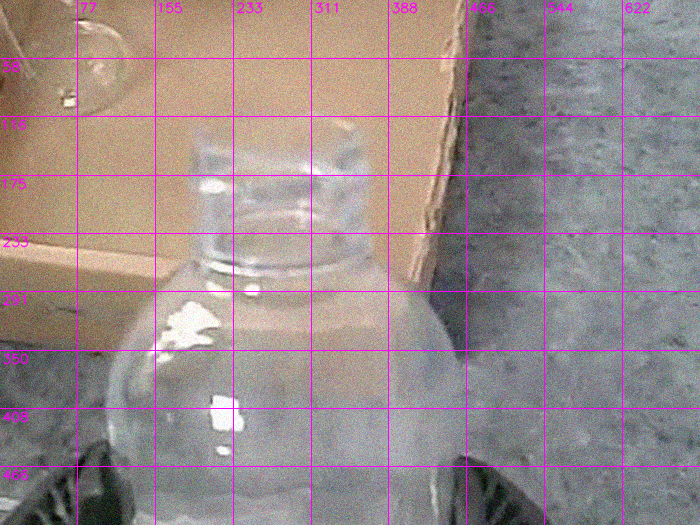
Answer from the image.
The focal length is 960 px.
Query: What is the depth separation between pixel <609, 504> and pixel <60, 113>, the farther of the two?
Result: 8.7 cm.
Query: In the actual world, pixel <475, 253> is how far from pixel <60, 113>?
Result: Roughly 14.2 cm.
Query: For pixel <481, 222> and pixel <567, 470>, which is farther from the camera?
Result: Probably pixel <481, 222>.
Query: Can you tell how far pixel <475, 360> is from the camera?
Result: It's roughly 24.6 cm from the lens.
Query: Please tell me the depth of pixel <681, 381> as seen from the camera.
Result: It's roughly 23.5 cm from the lens.
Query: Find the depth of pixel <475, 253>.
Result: I'd estimate 26.2 cm.
